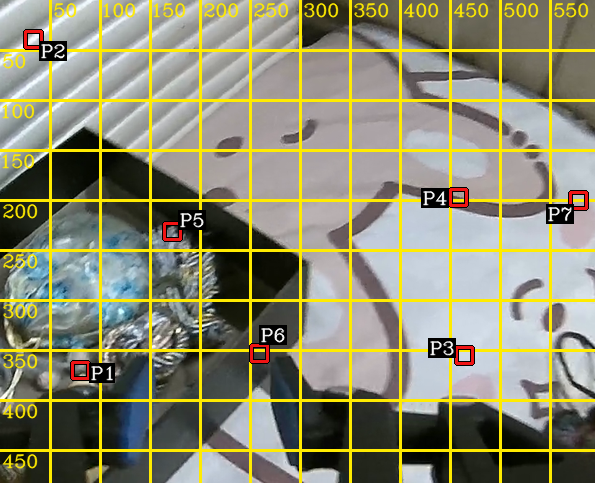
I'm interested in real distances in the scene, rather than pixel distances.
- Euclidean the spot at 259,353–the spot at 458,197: 7.5 inches
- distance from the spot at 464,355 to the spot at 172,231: 7.2 inches
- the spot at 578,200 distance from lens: 14.5 inches
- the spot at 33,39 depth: 9.7 inches
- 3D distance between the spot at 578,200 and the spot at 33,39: 14.9 inches
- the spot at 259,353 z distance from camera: 10.1 inches
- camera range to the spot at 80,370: 10.9 inches
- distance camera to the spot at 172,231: 11.8 inches
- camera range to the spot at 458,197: 14.4 inches
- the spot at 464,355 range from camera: 11.8 inches
